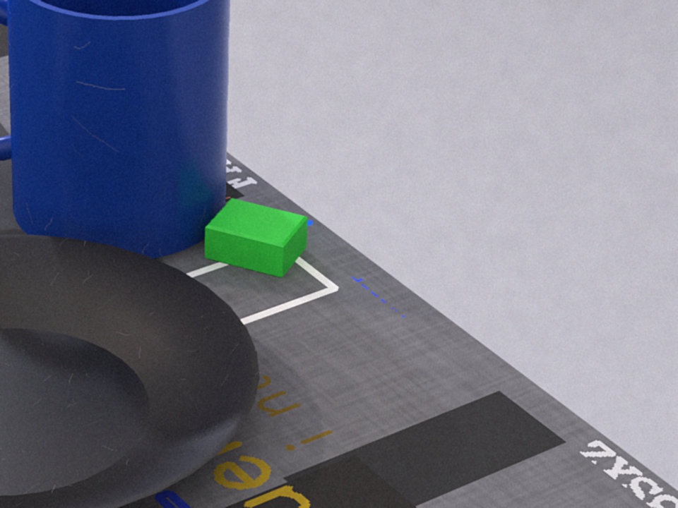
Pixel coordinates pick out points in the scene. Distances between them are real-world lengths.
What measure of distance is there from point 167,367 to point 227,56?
142 millimetres

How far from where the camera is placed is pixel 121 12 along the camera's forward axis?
42.55 inches

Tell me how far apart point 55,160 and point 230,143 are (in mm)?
1790

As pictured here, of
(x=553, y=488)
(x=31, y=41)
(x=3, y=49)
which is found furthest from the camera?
(x=3, y=49)

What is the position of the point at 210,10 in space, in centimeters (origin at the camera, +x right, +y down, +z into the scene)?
(-5.1, -9.6, 100.7)

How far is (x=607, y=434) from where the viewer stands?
238.0cm

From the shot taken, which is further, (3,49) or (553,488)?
(3,49)

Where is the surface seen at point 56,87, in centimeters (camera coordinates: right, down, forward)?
(-11.1, -6.6, 100.8)

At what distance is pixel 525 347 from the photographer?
2498 mm

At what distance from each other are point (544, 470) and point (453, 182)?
1.83m

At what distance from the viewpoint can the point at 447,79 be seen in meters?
2.96

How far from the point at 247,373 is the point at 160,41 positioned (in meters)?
0.14

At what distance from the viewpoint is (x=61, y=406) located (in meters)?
0.95

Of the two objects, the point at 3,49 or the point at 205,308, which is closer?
the point at 205,308

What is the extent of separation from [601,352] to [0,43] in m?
1.37

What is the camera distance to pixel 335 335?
1.01 meters

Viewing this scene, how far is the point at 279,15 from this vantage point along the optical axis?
3.08 m

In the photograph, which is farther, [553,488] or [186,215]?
[186,215]

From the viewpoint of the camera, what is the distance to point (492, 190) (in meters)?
2.75

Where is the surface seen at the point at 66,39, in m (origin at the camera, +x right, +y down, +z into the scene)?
(-0.106, -0.083, 0.995)

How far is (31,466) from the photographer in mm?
921

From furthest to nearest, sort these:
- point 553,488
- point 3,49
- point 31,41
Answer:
1. point 3,49
2. point 31,41
3. point 553,488

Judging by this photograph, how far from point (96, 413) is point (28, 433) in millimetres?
28
